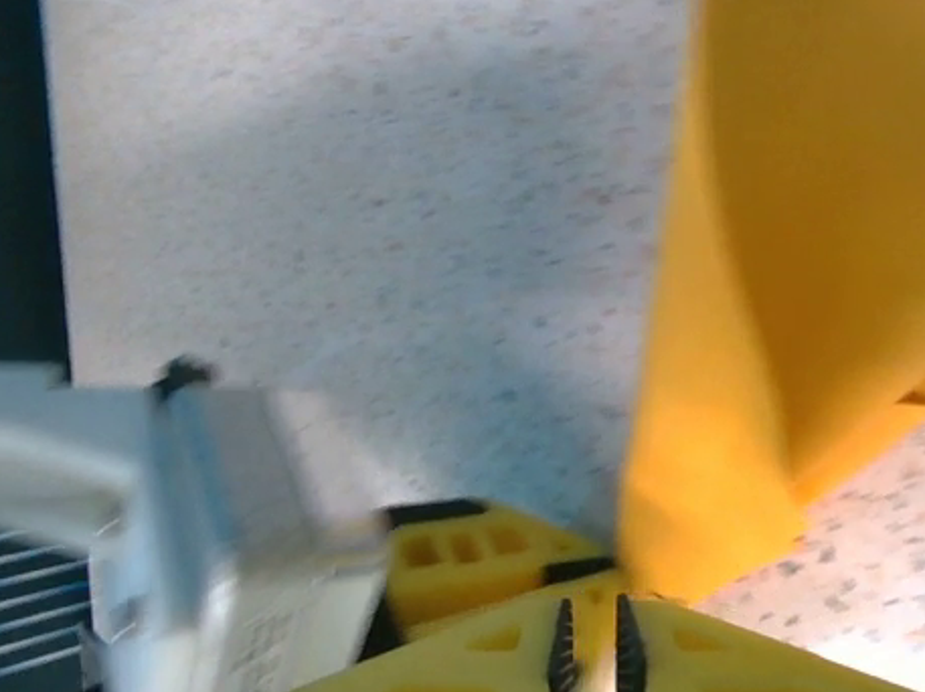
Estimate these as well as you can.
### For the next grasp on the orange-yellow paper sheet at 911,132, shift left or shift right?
right

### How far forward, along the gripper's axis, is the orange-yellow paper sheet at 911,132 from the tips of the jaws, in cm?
7.2

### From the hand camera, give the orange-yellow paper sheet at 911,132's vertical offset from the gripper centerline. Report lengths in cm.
up: 4.4

